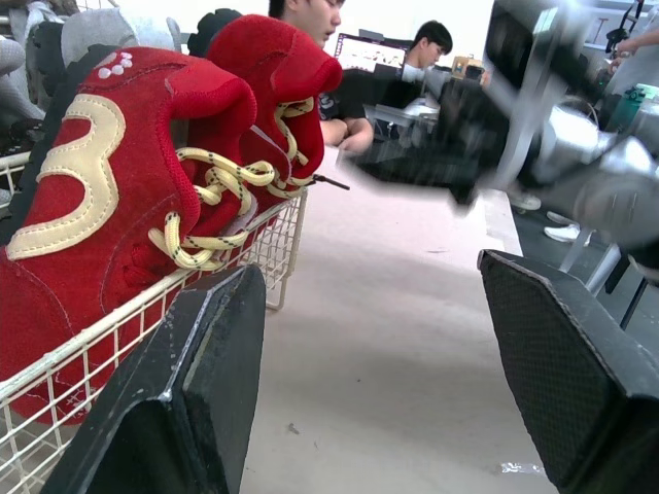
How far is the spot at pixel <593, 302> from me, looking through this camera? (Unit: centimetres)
~6.9cm
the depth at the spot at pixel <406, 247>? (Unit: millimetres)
~451mm
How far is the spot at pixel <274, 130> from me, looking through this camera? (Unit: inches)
~8.0in
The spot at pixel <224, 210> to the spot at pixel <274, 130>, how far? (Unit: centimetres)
~5.3cm
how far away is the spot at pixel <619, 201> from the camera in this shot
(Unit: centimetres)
~26.1cm
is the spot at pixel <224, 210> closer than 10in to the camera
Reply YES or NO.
YES
